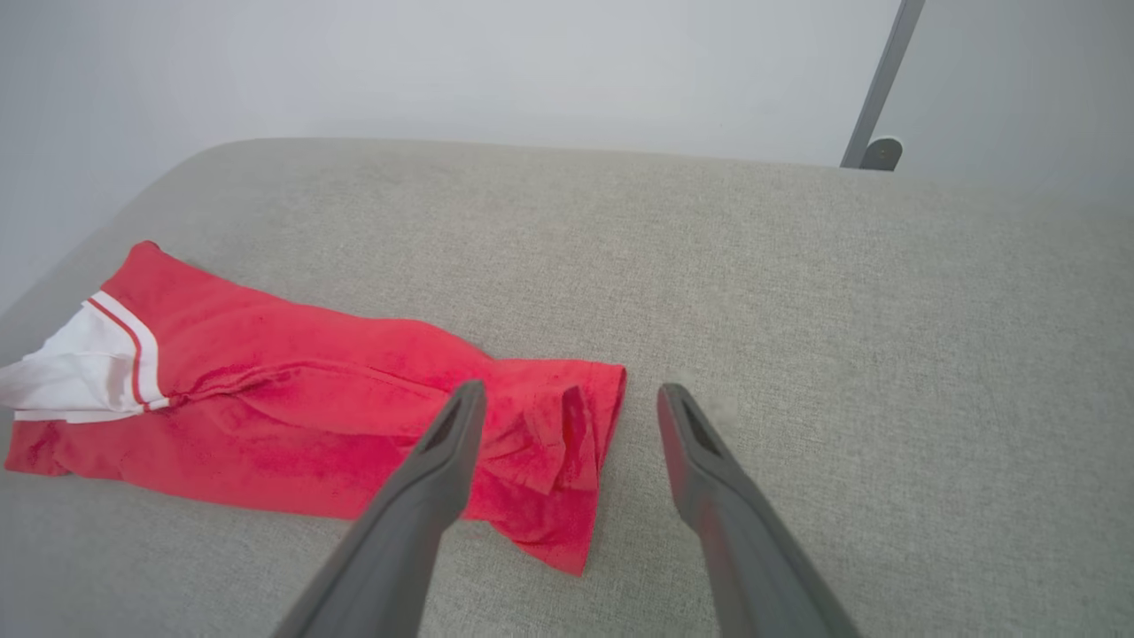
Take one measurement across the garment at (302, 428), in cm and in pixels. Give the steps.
Actual span ≈ 12.1 cm
Opposite edges: (287, 511), (325, 309)
Span in the image = sqrt((325 - 287)^2 + (511 - 309)^2) = 206 px
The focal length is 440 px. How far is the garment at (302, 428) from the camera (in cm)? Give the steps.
Depth = focal length * actual span / span in the image = 440 * 12.1 / 206 = 25.8 cm
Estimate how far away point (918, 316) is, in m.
0.257
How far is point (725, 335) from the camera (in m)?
0.263
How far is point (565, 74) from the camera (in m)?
0.569
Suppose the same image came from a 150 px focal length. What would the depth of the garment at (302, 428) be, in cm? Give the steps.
Depth = focal length * actual span / span in the image = 150 * 12.1 / 206 = 8.8 cm
